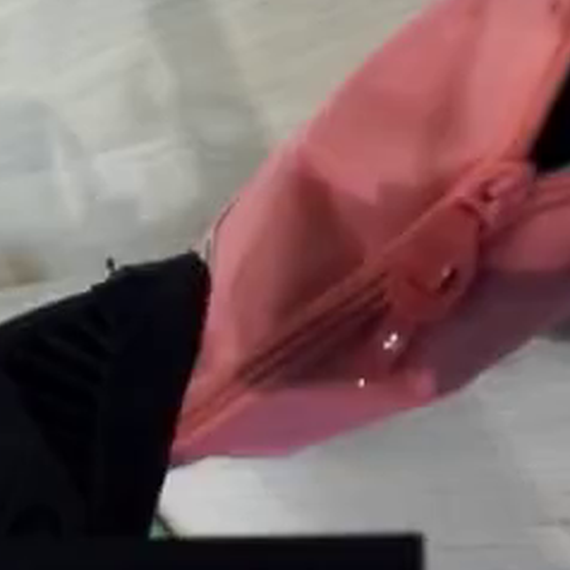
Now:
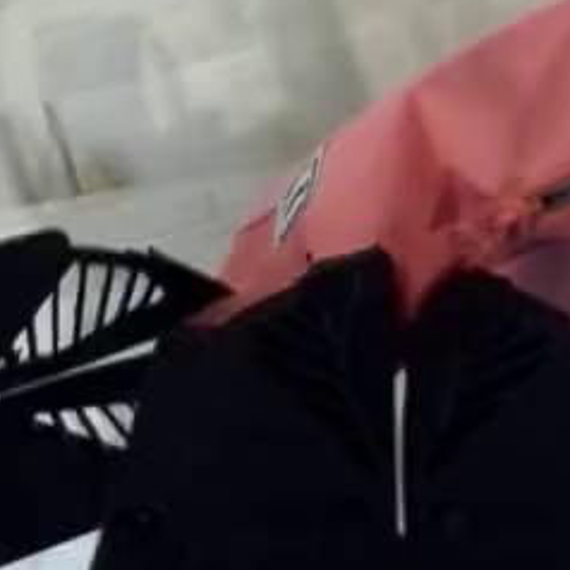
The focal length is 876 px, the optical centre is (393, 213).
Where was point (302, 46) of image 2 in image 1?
[217, 133]
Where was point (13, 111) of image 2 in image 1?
out of view
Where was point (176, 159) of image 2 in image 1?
[89, 250]
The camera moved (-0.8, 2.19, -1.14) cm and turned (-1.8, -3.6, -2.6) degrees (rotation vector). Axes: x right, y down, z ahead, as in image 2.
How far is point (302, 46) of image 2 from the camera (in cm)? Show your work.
Same point in image 1: (217, 133)
Lens distortion: small
With the camera's turn undone = (217, 133) rotated by (1.8, 3.6, 2.6) degrees = (277, 100)
Parallax in y = 100 − 46 = 54 px
Pixels from centre = 100 − 213 = -113 px
Depth = (focal length × move down − pixels from centre × move ahead) ÷ parallax = (876 × 2.19 − (-113) × (-1.14)) ÷ 54 = (1918.44 − 128.82) ÷ 54 = 1789.62 ÷ 54 = 33.1 cm
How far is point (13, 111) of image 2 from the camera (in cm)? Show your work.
Same point in image 1: out of view, so can't triangulate
Estimated depth ≈ 41.3 cm
